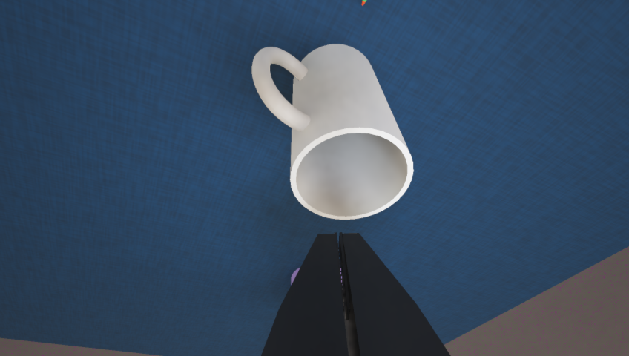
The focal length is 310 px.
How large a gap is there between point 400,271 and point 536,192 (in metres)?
0.202

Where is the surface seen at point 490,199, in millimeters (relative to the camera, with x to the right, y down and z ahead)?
(201, 24, 351)

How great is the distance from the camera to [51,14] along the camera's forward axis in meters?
0.210

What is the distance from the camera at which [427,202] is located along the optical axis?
13.80 inches

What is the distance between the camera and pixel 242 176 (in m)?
0.314

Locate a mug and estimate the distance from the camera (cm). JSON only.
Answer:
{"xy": [332, 110], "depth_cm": 15.9}

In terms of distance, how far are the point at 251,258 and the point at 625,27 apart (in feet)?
1.401

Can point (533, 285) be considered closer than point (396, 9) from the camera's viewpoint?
No

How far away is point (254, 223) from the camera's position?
36.4 cm

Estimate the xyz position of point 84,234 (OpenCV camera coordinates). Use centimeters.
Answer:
(-27.4, 6.7, 36.6)

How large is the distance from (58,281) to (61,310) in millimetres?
95

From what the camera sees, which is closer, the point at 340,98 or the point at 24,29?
the point at 340,98

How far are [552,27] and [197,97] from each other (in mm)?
278

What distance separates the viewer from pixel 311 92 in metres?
0.186

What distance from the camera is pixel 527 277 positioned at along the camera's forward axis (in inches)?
18.61

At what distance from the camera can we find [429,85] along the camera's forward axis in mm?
255

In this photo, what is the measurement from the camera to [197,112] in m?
0.263

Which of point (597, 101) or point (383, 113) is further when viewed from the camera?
point (597, 101)
